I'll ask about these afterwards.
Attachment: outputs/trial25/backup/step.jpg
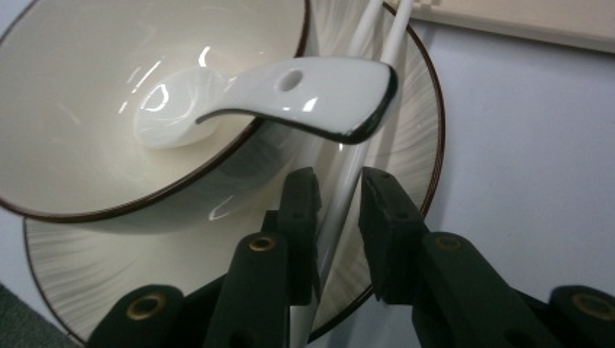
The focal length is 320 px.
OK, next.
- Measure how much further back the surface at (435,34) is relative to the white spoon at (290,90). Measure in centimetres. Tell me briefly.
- Around 9.9 cm, I think.
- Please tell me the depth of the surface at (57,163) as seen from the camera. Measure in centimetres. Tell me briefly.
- Somewhere near 11.1 cm.
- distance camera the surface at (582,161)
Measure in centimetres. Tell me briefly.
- The camera is 12.7 cm from the surface at (582,161).
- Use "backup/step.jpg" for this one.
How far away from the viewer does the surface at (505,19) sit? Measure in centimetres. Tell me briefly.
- Roughly 14.8 cm from the viewpoint.
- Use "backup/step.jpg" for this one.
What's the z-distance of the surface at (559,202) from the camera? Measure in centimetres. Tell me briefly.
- Its depth is about 12.3 cm.
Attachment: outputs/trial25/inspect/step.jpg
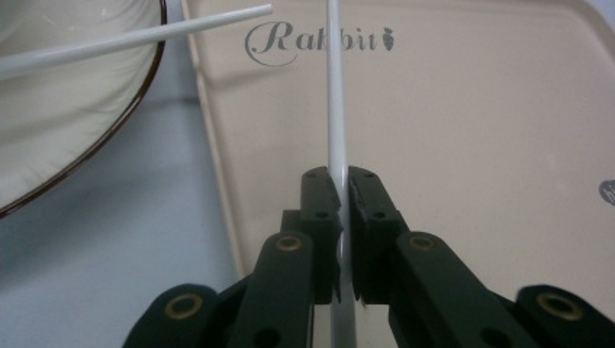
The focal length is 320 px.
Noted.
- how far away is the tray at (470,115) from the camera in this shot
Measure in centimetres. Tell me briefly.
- The camera is 20.3 cm from the tray at (470,115).
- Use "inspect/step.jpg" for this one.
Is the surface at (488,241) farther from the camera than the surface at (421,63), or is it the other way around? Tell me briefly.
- The surface at (421,63), it's more distant.
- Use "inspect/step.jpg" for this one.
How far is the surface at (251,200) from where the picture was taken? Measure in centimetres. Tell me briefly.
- Somewhere near 13.9 cm.
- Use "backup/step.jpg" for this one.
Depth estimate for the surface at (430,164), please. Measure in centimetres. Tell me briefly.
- Roughly 10.8 cm from the viewpoint.
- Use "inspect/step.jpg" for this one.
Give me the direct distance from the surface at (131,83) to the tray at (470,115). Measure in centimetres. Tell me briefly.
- My estimate is 19.2 cm.
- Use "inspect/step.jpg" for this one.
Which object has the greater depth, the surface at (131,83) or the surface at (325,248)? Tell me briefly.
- Farther: the surface at (131,83)
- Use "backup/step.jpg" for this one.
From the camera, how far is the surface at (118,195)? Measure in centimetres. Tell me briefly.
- It's 12.1 cm away.
